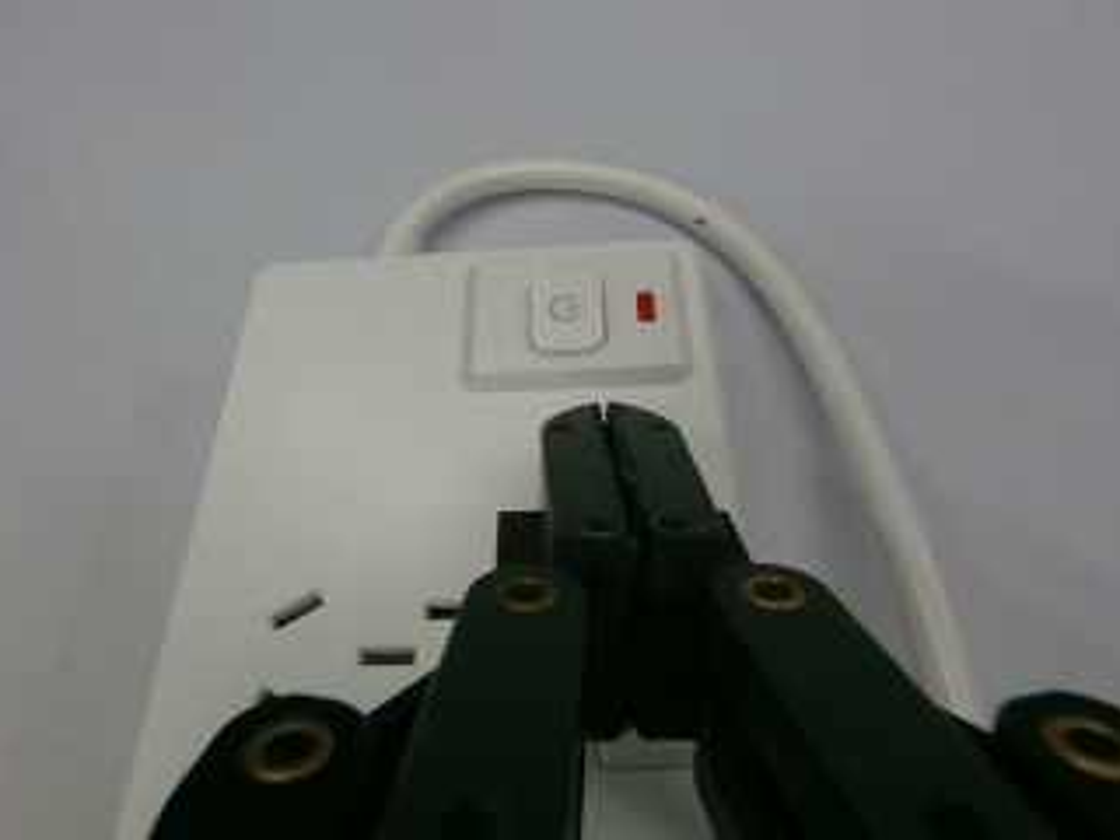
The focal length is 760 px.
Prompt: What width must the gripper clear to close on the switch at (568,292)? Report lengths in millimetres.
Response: 13

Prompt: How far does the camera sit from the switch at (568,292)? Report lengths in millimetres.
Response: 134

